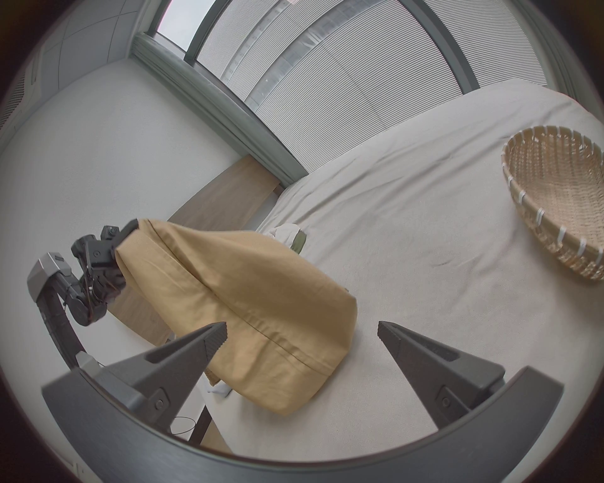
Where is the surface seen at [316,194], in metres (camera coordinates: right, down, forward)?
(0.073, -0.233, 0.775)

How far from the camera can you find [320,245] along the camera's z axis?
1.549 ft

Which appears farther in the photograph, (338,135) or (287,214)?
(338,135)

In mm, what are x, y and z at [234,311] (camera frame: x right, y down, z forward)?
(-75, 77, 166)

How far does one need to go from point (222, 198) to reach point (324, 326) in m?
1.133

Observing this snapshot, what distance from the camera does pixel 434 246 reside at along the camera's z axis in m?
0.220

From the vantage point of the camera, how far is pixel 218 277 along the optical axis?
168mm

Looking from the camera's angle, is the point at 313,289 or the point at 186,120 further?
the point at 186,120

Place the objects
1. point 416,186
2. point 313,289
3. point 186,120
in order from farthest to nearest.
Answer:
1. point 186,120
2. point 416,186
3. point 313,289

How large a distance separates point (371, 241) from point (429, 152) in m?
0.356

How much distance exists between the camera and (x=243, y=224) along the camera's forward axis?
110.7 cm

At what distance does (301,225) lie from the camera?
64.6 cm

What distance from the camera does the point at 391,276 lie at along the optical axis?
0.821 feet

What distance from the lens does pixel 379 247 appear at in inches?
12.26

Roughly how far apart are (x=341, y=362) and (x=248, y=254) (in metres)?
0.211

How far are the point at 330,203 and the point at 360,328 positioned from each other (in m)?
0.463

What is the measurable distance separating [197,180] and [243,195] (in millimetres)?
368

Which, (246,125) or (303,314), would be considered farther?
(246,125)

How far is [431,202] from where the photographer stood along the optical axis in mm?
277

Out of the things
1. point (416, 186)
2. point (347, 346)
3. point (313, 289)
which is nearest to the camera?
point (313, 289)

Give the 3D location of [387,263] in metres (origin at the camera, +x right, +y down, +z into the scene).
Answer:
(0.155, 0.039, 0.273)

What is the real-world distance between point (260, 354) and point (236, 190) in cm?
120.2

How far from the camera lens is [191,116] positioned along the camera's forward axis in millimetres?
1050
